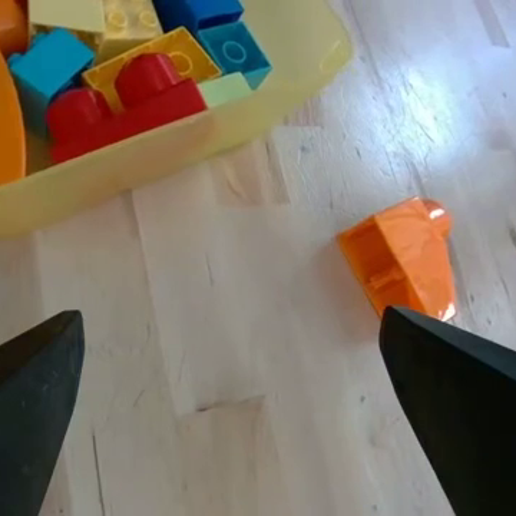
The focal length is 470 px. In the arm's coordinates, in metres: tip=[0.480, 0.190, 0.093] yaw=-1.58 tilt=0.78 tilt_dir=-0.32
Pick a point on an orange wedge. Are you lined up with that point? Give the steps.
Orange wedge: pixel (402, 257)
Going straight down, the gripper lands at: (156, 381)
Gap right in the picture ≈ 0.115 m
Gap up in the picture ≈ 0.060 m
Picture right, in the arm's axes = (cos(yaw), sin(yaw)) = (cos(-1.58), sin(-1.58)) = (-0.009, -1.000)
Picture up, in the arm's axes = (-sin(yaw), cos(yaw)) = (1.000, -0.009)
Move = gap right * picture right + gap up * picture up = 0.115 * (-0.009, -1.000) + 0.060 * (1.000, -0.009) = (0.059, -0.116) m
Goal = tip + move = (0.480, 0.190) + (0.059, -0.116) = (0.539, 0.074) m
Length of the move = sqrt(0.059^2 + (-0.116)^2) = 0.130 m
Lined up (within 0.02 m)? 0.130 >= 0.02, so no
